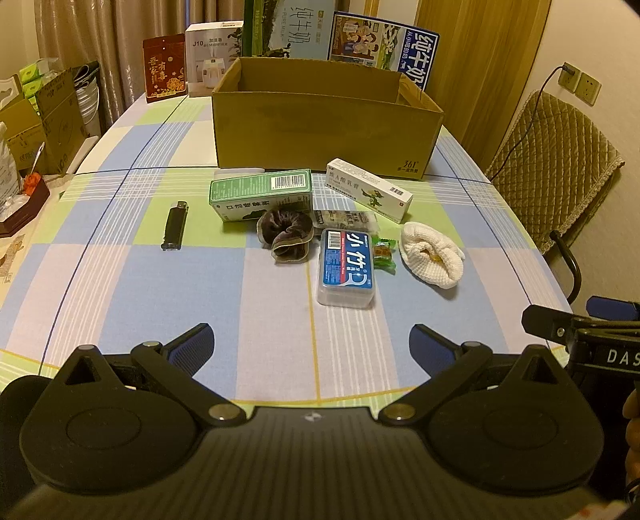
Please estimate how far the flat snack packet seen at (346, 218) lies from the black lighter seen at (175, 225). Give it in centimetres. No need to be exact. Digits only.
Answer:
21
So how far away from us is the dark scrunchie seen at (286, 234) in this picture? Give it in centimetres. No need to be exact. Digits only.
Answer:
30
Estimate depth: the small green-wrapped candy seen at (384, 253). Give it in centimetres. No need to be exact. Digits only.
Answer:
33
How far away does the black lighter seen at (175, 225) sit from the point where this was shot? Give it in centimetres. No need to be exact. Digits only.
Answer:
34
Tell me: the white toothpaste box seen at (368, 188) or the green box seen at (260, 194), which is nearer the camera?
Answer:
green box
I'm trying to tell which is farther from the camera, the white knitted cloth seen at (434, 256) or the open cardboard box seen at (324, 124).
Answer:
open cardboard box
